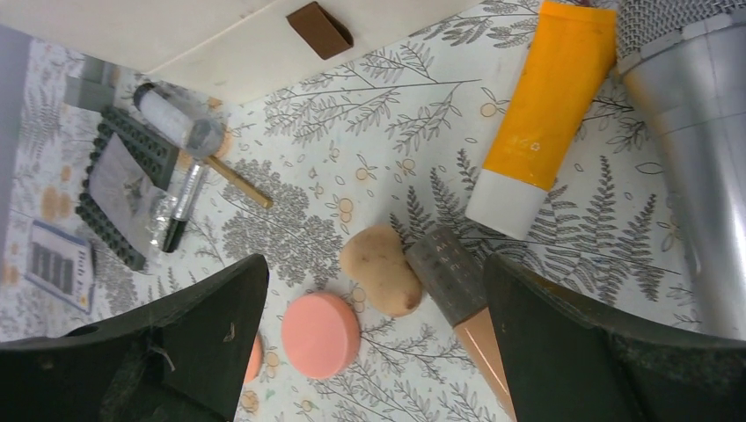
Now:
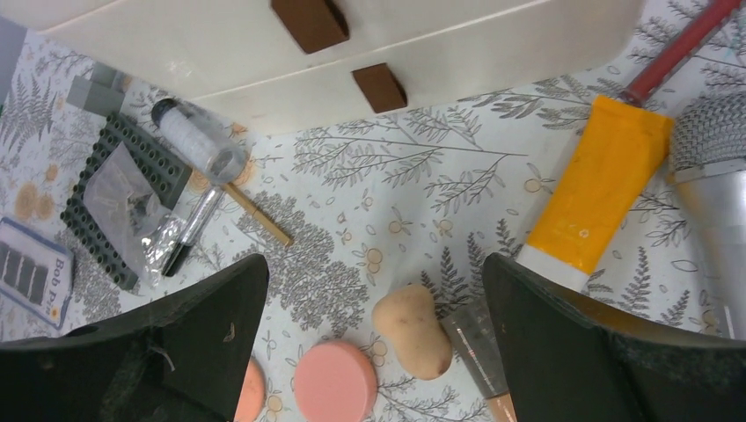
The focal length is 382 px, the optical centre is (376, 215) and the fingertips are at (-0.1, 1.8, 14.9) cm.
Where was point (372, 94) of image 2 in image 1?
[312, 39]
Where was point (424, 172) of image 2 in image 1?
[384, 115]
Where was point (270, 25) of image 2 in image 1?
out of view
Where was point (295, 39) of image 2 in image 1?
out of view
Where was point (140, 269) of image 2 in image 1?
[145, 250]
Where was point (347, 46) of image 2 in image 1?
out of view
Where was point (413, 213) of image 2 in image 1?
[377, 157]
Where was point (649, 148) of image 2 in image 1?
[599, 47]
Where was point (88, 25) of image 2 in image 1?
out of view
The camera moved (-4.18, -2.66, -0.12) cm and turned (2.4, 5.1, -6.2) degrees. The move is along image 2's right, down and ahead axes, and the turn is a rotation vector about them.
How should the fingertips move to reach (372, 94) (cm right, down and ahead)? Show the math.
Same point in image 1: (312, 39)
Lens distortion: small
Corrected for the turn = (312, 39) rotated by (-2.4, -5.1, 6.2) degrees = (297, 48)
Parallax in x = 297 − 372 = -75 px
Pixels from centre = 297 − 376 = -79 px
Depth = (focal length × move right − pixels from centre × move ahead) ÷ parallax = (382 × (-4.18) − (-79) × (-0.12)) ÷ (-75) = (-1596.76 − 9.48) ÷ (-75) = -1606.24 ÷ (-75) = 21.4 cm
Right of the camera = (x − centre x) × depth ÷ focal length = (372 − 376) × 21.4 ÷ 382 = -0.2 cm
Down from the camera = (y − centre y) × depth ÷ focal length = (94 − 215) × 21.4 ÷ 382 = -6.8 cm
Offset = (right, down, depth) − fingertips = (-0.2, -6.8, 21.4) − (-0.1, 1.8, 14.9) = (-0.1, -8.6, 6.5) cm
Between the fingers? no
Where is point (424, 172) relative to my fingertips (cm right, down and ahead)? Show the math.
Same point in image 1: (384, 115)
Lens distortion: small
Corrected for the turn = (384, 115) rotated by (-2.4, -5.1, 6.2) degrees = (360, 131)
Parallax in x = 360 − 424 = -64 px
Pixels from centre = 360 − 376 = -16 px
Depth = (focal length × move right − pixels from centre × move ahead) ÷ parallax = (382 × (-4.18) − (-16) × (-0.12)) ÷ (-64) = (-1596.76 − 1.92) ÷ (-64) = -1598.68 ÷ (-64) = 25.0 cm
Right of the camera = (x − centre x) × depth ÷ focal length = (424 − 376) × 25.0 ÷ 382 = 3.1 cm
Down from the camera = (y − centre y) × depth ÷ focal length = (172 − 215) × 25.0 ÷ 382 = -2.8 cm
Offset = (right, down, depth) − fingertips = (3.1, -2.8, 25.0) − (-0.1, 1.8, 14.9) = (3.2, -4.6, 10.1) cm
Between the fingers? no
